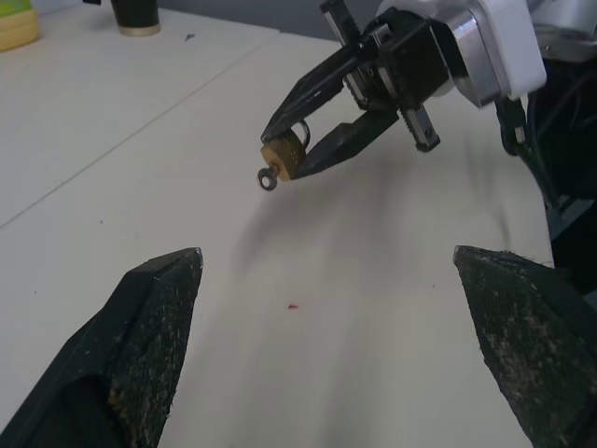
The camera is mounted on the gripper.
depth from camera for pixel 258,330 About 8.4 inches
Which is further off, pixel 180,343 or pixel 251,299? Pixel 251,299
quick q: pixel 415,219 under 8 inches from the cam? No
